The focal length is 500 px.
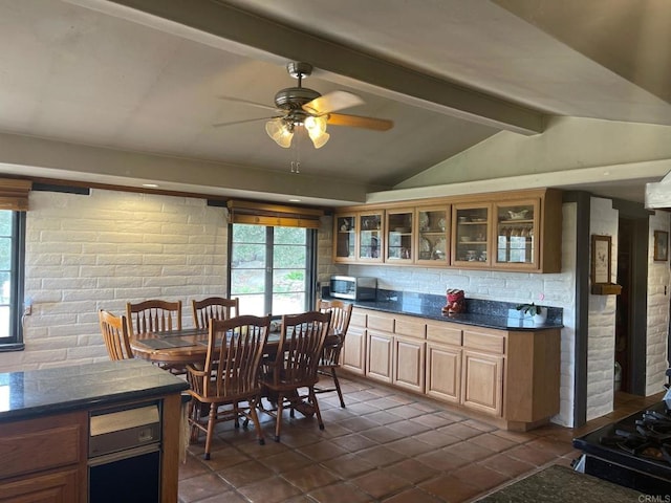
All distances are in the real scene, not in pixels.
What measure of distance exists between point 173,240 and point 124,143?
1.22 metres

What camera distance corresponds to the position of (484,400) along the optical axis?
13.5ft

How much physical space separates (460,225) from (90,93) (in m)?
3.18

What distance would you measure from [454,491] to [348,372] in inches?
102

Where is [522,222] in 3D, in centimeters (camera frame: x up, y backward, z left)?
(24, -415, -157)

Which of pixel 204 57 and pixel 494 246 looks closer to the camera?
pixel 204 57

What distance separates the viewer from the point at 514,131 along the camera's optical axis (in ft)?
13.1

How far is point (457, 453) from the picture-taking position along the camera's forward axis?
11.5 feet

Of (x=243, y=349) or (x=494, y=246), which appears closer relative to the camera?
(x=243, y=349)

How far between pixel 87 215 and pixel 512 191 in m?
3.62

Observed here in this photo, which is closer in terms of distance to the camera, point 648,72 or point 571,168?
point 648,72

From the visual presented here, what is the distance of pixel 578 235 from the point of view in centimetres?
406

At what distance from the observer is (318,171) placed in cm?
490

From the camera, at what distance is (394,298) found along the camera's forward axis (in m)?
5.64

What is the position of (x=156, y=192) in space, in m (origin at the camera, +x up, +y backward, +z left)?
(0.55, -4.61, 1.66)

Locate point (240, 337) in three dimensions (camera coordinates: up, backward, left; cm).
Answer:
(-58, -335, 64)

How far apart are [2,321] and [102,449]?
2.83 meters

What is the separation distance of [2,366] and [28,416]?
2.77 m

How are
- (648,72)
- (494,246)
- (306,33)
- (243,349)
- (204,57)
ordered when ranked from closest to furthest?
(648,72), (306,33), (204,57), (243,349), (494,246)

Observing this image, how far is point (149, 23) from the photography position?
78.8 inches

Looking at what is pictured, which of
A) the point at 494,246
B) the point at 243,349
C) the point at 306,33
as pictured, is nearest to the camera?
the point at 306,33

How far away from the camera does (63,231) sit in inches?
164

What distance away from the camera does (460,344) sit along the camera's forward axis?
169 inches
